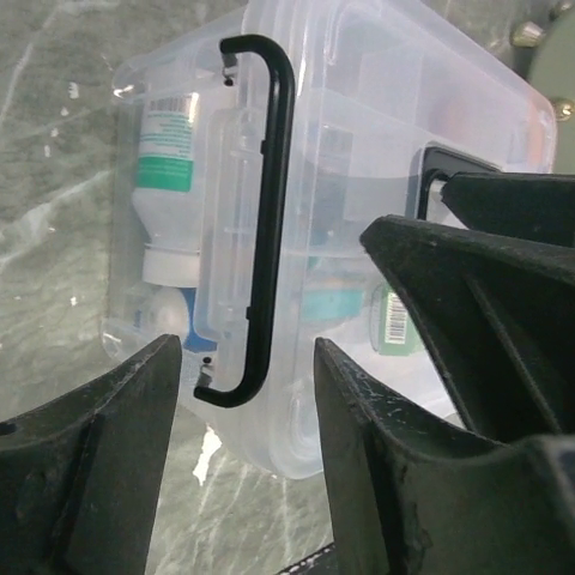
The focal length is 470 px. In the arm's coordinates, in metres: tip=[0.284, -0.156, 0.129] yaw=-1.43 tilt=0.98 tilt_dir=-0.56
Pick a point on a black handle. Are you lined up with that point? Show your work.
Black handle: at (274, 149)
Going straight down, the gripper lands at: (268, 349)
Gap right in the picture ≈ -0.005 m
Gap up in the picture ≈ 0.060 m
Picture right, in the arm's axes = (cos(yaw), sin(yaw)) = (cos(-1.43), sin(-1.43)) = (0.140, -0.990)
Picture up, in the arm's axes = (-sin(yaw), cos(yaw)) = (0.990, 0.140)
Move = gap right × picture right + gap up × picture up = -0.005 × (0.140, -0.990) + 0.060 × (0.990, 0.140) = (0.059, 0.013) m
Goal = tip + move = (0.284, -0.156) + (0.059, 0.013) = (0.343, -0.143) m
Length of the move = √(0.059² + 0.013²) = 0.060 m
Lined up (within 0.02 m)? 0.060 ≥ 0.02, so no
